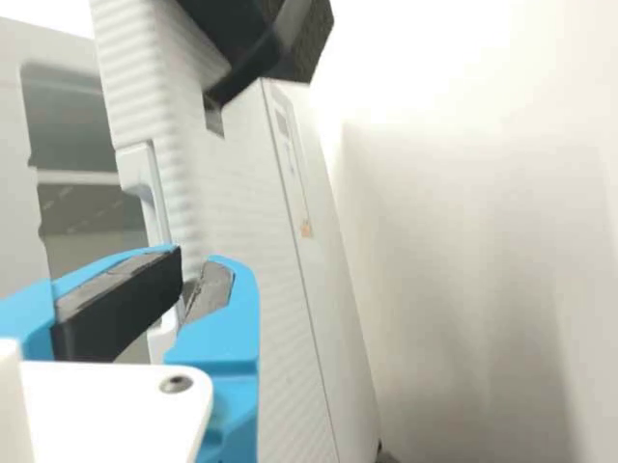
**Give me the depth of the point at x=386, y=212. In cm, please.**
About 46 cm.

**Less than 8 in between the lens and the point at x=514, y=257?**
Nope.

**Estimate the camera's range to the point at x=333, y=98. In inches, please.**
About 20 in.

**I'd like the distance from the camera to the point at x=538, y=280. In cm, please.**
About 38 cm.

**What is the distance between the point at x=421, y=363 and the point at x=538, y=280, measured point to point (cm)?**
About 15 cm.

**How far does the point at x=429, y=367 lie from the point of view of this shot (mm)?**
About 449 mm.

